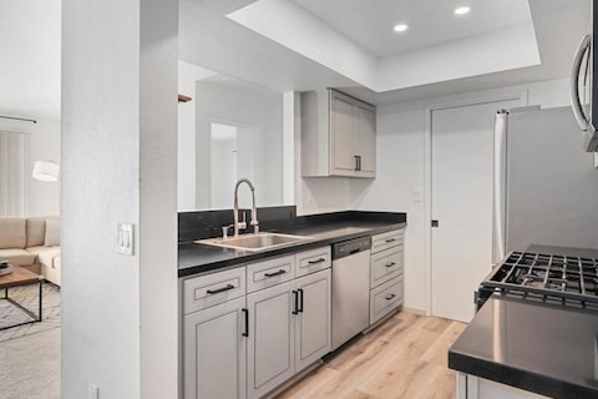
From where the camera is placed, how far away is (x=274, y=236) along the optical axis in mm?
2869

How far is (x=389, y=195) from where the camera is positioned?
13.1 feet

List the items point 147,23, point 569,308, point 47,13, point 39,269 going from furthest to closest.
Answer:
point 39,269, point 47,13, point 147,23, point 569,308

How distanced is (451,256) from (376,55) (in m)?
1.99

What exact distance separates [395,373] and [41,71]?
14.6ft

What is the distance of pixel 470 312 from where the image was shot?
3545 mm

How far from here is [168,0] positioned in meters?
1.52

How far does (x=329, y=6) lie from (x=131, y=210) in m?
1.86

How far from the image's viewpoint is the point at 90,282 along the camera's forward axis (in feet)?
5.52

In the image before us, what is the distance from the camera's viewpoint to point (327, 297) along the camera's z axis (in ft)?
8.72

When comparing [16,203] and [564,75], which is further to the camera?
[16,203]

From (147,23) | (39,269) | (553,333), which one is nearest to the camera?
(553,333)

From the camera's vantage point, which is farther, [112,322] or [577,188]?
[577,188]

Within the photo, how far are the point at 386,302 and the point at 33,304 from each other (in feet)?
11.8

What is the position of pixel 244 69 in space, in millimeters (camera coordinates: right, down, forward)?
(-403, -964, 2754)

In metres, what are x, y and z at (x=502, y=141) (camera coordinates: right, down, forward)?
(1.12, -0.32, 2.10)

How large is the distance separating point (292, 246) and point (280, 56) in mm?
1264

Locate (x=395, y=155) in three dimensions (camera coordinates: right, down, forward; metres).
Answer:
(1.00, -0.46, 3.94)

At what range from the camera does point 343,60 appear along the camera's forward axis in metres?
2.93

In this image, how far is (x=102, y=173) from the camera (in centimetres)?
159

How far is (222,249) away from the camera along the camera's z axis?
7.10 ft

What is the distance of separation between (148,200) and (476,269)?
3094 millimetres
